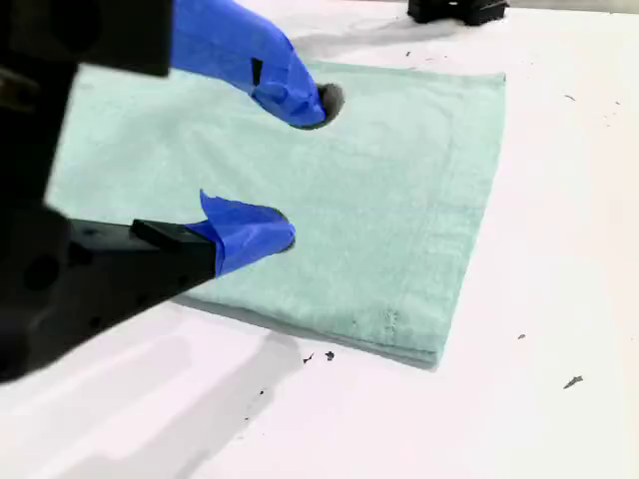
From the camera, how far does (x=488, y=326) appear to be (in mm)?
224

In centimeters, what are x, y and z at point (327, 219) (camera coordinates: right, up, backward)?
(0.4, 1.8, -27.6)

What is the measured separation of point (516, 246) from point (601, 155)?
0.402 ft

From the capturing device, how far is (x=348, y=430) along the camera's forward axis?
19.6cm

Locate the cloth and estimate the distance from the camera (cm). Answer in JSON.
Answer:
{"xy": [399, 200], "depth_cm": 28.1}

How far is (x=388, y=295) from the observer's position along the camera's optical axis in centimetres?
23.8

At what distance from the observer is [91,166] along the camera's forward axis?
13.03 inches

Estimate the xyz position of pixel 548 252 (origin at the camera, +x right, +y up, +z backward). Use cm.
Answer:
(14.5, -0.5, -25.0)

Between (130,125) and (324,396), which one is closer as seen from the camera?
(324,396)

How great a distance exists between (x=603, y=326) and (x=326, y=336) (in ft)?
0.511

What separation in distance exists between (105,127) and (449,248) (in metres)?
0.320

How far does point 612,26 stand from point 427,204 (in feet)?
1.141

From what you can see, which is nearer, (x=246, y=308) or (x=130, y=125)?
(x=246, y=308)

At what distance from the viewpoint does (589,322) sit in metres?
0.221

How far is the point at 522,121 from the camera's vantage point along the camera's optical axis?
0.332 m

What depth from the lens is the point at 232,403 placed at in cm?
20.9

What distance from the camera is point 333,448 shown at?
0.191 metres
